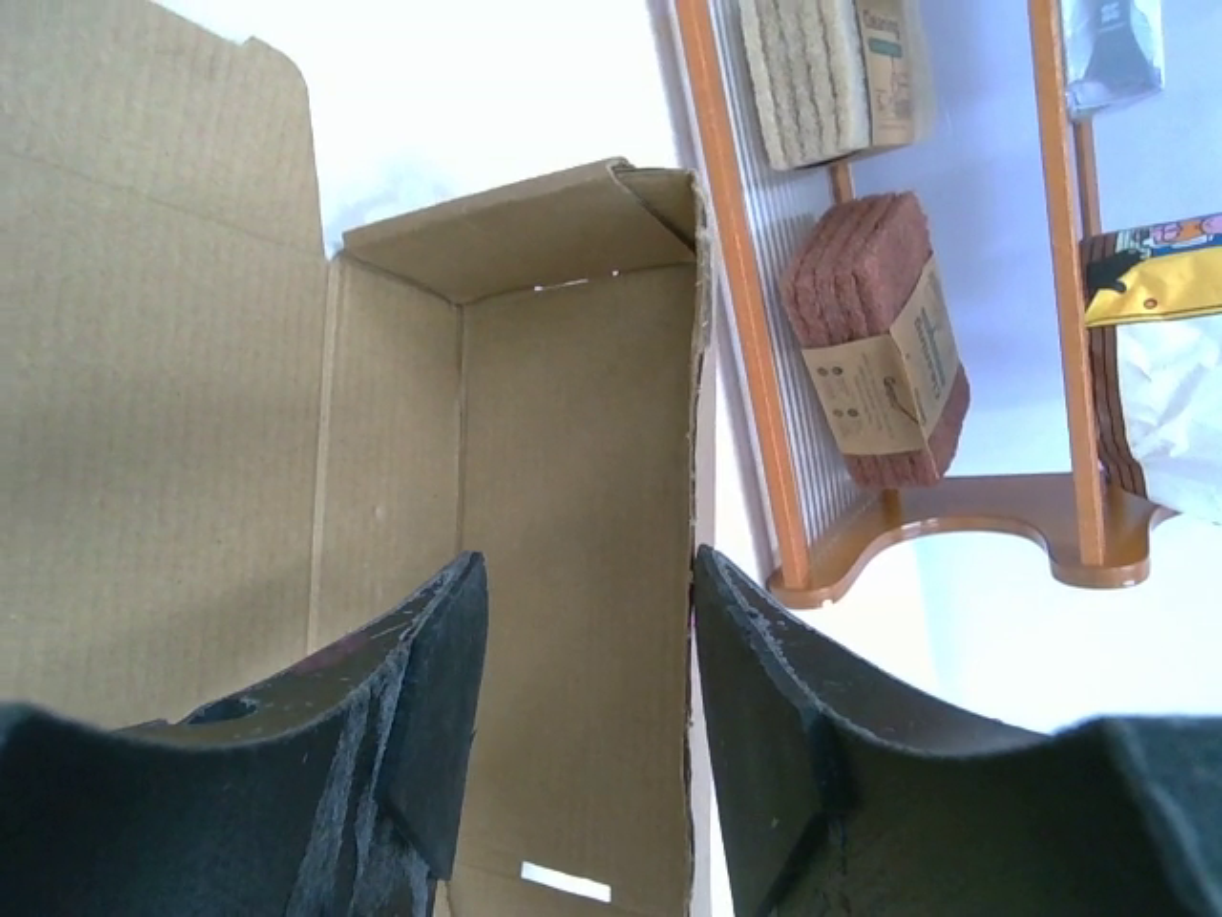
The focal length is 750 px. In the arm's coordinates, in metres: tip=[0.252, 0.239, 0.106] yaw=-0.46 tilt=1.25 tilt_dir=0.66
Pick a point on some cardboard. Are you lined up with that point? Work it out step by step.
Cardboard: pixel (260, 434)
Where the gripper would land if it went straight down: (321, 567)
Offset right in the image ≈ -0.021 m
Offset up in the image ≈ 0.033 m
Image right, in the arm's axes = (cos(yaw), sin(yaw)) = (cos(-0.46), sin(-0.46)) = (0.896, -0.444)
Image up, in the arm's axes = (-sin(yaw), cos(yaw)) = (0.444, 0.896)
Move = offset right · image right + offset up · image up = -0.021 · (0.896, -0.444) + 0.033 · (0.444, 0.896) = (-0.004, 0.039) m
Target = tip + move = (0.252, 0.239) + (-0.004, 0.039) = (0.248, 0.278) m
Distance to move = √((-0.004)² + 0.039²) = 0.039 m
Lined up (within 0.02 m)? 0.039 ≥ 0.02, so no
